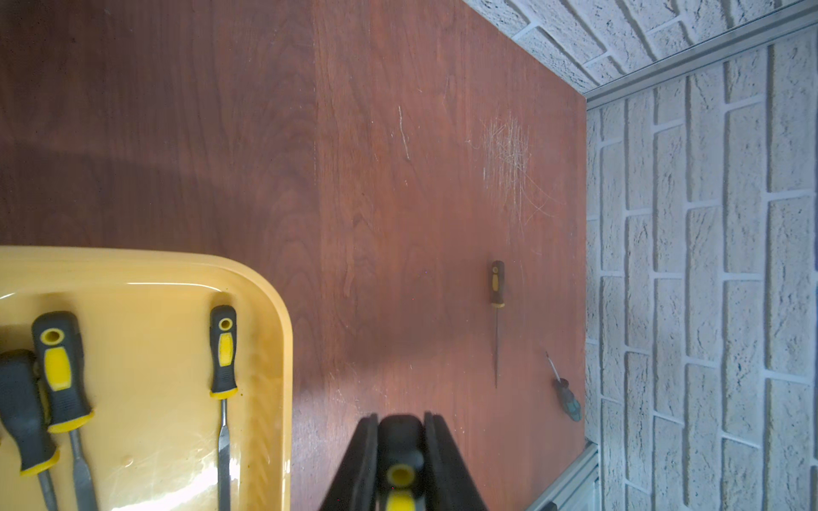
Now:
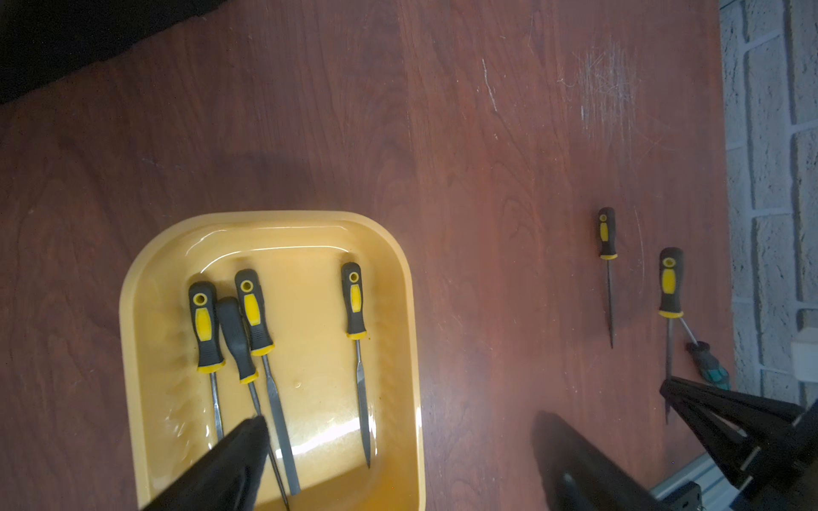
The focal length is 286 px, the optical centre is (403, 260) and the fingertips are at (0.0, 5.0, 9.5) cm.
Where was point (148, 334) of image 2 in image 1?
out of view
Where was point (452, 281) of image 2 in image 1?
[349, 327]
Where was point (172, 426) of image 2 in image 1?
out of view
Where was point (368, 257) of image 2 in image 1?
[249, 300]
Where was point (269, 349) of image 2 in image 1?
[83, 420]
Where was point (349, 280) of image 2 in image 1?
[219, 328]
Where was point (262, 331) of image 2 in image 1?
[74, 396]
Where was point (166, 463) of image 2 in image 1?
out of view
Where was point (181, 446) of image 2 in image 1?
out of view
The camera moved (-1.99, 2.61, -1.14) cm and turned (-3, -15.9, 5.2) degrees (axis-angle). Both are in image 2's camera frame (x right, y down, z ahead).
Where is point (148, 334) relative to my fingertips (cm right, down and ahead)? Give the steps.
Match in image 1: out of view, so can't triangulate
Depth ≈ 16.2 cm
Right of the camera ≈ -14.5 cm
Down from the camera ≈ 3.9 cm
Offset = (right, down, depth) - fingertips = (-14.5, 3.9, 16.2) - (0.0, 5.0, 9.5) = (-14.5, -1.1, 6.7) cm
Is that point where the fingertips would close? no
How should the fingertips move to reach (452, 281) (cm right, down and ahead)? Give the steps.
Match in image 1: (349, 327)
Lens distortion: small, but non-square pixels can throw off triangulation
Depth ≈ 29.9 cm
Right of the camera = (x - centre x) · depth / focal length = (452 - 403) · 29.9 / 286 = 5.1 cm
Down from the camera = (y - centre y) · depth / focal length = (281 - 260) · 29.9 / 286 = 2.2 cm
Offset = (right, down, depth) - fingertips = (5.1, 2.2, 29.9) - (0.0, 5.0, 9.5) = (5.1, -2.8, 20.4) cm
Is that point where the fingertips would close? no
